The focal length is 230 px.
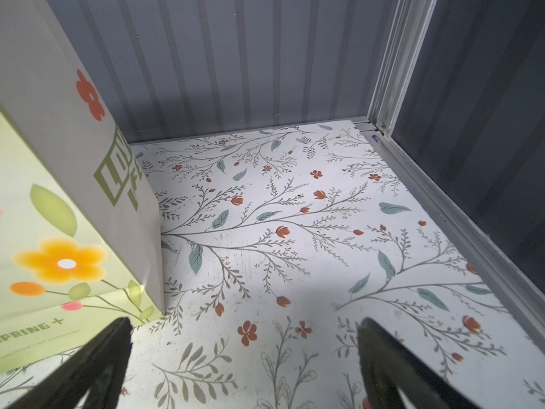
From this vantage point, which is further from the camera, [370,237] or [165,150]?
[165,150]

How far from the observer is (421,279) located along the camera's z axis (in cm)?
22.7

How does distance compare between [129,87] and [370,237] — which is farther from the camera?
[129,87]

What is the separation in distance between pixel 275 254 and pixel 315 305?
5.9 cm

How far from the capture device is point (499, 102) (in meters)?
0.28

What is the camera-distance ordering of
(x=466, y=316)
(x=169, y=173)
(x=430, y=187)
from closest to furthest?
(x=466, y=316)
(x=169, y=173)
(x=430, y=187)

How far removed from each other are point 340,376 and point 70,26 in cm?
53.1

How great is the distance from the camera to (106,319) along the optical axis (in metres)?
0.17

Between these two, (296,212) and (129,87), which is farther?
(129,87)

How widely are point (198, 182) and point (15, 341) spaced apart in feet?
0.75

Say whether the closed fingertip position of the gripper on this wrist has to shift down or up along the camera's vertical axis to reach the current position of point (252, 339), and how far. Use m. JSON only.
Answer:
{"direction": "down", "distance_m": 0.055}

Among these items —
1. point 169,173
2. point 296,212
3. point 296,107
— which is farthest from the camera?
point 296,107

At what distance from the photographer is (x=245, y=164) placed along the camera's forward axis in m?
0.35

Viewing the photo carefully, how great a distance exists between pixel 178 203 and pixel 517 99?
0.39 m

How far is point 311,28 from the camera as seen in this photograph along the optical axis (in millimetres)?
370

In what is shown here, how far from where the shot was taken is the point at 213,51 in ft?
1.20

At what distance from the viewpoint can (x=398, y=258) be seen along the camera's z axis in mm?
242

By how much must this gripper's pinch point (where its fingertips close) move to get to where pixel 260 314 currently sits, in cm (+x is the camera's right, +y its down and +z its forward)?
(0.1, 4.1, 10.8)

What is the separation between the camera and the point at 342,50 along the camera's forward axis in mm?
399

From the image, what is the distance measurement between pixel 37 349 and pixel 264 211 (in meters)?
0.24

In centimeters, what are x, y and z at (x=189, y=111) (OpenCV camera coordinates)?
(-16.2, -16.8, 42.2)

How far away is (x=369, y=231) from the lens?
0.26 meters

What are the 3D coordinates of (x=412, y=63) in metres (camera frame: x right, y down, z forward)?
(0.222, -0.213, 0.395)

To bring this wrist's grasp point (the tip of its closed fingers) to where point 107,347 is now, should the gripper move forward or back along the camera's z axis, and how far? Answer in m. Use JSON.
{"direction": "back", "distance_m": 0.021}

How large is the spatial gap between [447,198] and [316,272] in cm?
25.1

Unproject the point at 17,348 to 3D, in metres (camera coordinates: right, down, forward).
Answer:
(-0.193, 0.103, 0.152)

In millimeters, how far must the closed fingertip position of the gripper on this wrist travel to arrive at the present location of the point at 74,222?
99
